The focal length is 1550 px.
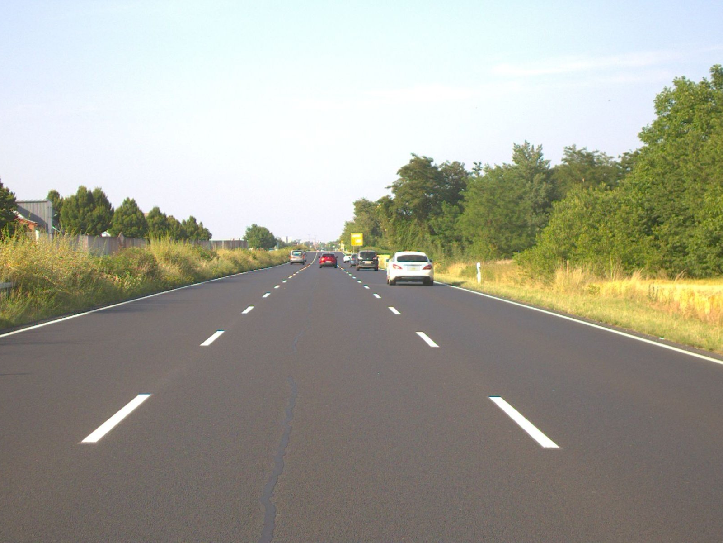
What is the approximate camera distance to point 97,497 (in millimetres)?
9271

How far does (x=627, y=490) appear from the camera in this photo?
971cm

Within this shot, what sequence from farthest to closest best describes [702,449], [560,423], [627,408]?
[627,408] → [560,423] → [702,449]

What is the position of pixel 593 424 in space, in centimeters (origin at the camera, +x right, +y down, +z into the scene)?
(202, 132, 1354)

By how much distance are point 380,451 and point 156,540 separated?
3.71 m

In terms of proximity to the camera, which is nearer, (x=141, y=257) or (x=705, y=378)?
(x=705, y=378)

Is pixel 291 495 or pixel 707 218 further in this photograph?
pixel 707 218

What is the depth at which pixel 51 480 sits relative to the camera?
33.0ft

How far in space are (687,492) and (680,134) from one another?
71.8m

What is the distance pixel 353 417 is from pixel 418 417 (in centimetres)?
58

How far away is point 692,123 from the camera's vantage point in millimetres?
78559

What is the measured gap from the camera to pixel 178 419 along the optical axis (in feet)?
43.9

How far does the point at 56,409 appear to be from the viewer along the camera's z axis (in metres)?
14.3

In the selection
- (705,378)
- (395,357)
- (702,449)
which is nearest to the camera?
(702,449)

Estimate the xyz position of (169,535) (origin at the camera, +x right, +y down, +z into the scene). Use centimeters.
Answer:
(-100, 137, 807)

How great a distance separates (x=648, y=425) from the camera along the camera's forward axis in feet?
44.3

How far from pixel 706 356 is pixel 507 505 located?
531 inches

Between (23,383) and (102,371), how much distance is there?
5.79 feet

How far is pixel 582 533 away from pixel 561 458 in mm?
2827

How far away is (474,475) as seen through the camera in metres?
10.4

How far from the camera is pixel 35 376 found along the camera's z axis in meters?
17.6

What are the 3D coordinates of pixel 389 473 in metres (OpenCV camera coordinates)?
(0.18, 1.33, 10.32)

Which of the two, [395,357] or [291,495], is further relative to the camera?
[395,357]
